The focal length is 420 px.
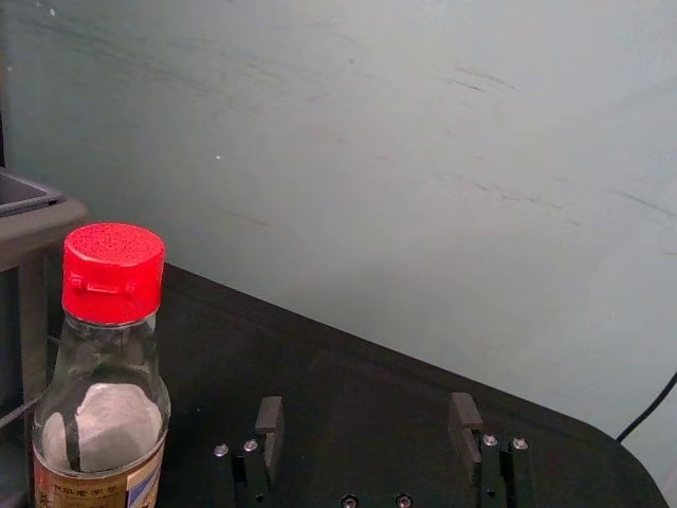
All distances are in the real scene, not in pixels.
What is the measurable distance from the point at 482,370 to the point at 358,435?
509 millimetres

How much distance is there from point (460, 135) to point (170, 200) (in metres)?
0.513

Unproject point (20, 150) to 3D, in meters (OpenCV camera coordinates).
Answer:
(-0.604, -0.198, 0.785)

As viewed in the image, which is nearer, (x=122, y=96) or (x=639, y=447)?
(x=122, y=96)

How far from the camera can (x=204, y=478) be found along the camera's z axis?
9.99 inches

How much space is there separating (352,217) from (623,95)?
413mm

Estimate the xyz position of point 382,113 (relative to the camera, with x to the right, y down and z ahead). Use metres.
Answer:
(0.067, -0.212, 0.625)

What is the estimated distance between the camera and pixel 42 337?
16.7 cm

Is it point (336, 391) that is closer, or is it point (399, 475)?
point (399, 475)

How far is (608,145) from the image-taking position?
22.59 inches

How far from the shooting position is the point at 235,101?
2.184 ft

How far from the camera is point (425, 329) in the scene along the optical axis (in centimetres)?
74.9

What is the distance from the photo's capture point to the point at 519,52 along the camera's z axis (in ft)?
1.828

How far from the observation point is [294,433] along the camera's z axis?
30.2 cm

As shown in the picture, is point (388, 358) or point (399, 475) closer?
point (399, 475)

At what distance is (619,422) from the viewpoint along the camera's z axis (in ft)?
2.410

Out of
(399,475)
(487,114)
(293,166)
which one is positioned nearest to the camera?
(399,475)

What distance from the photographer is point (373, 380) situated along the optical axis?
1.237 feet

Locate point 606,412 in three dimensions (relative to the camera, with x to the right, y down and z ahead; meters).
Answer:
(0.476, 0.279, 0.731)

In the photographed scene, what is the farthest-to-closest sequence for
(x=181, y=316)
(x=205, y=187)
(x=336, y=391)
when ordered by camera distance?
(x=205, y=187), (x=181, y=316), (x=336, y=391)

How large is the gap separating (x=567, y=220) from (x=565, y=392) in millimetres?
321

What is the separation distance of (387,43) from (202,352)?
0.488 metres

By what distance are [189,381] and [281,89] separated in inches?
18.97
